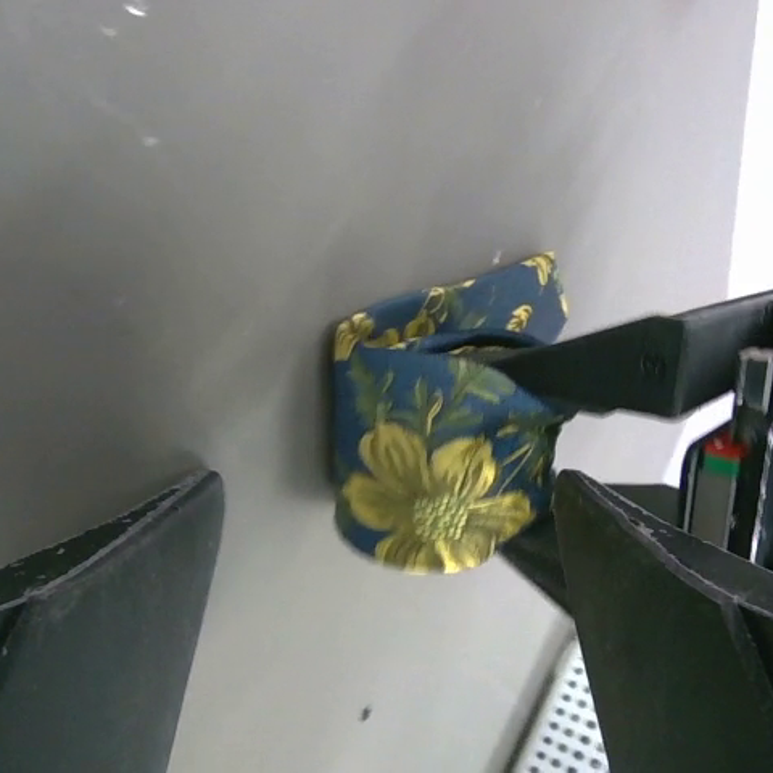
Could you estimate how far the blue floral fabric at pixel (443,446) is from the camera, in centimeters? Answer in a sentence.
The blue floral fabric at pixel (443,446) has a depth from the camera of 15.3 centimeters.

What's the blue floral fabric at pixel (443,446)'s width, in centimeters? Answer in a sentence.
Side to side, the width of the blue floral fabric at pixel (443,446) is about 5.8 centimeters.

